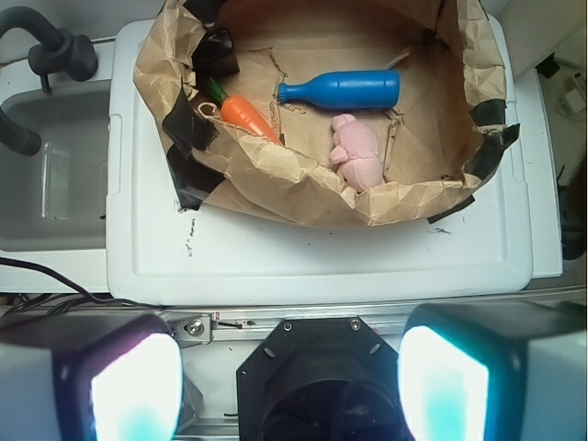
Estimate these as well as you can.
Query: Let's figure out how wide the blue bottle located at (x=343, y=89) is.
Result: ~1.4 inches
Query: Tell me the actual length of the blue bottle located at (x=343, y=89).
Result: ~4.5 inches
